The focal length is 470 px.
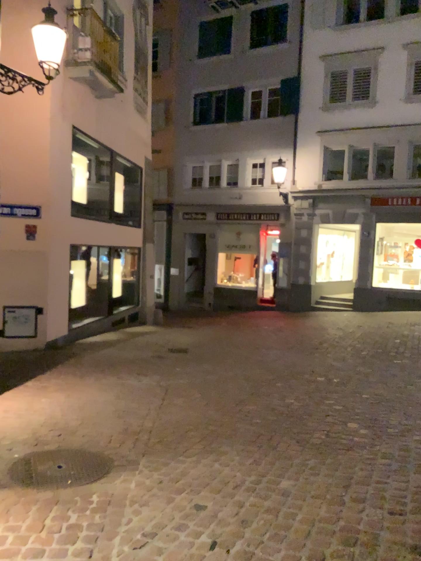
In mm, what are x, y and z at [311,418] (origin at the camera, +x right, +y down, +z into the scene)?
(880, 1248, 4059)

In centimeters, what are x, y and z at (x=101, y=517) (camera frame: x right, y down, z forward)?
(-59, 132, 254)

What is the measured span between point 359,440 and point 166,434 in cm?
151

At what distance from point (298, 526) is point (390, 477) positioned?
0.79 metres

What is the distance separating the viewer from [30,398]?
187 inches

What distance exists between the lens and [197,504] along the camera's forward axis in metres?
2.64

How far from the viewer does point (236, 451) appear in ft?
11.1

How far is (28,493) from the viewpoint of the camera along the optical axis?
2.79 metres

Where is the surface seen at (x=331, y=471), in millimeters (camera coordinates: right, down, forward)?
(766, 1242, 2959)

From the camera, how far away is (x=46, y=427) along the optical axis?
13.0 ft

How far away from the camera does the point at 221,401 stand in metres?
4.79

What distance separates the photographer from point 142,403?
15.6 feet

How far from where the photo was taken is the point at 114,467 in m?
3.20

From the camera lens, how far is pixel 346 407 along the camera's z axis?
4.29 m
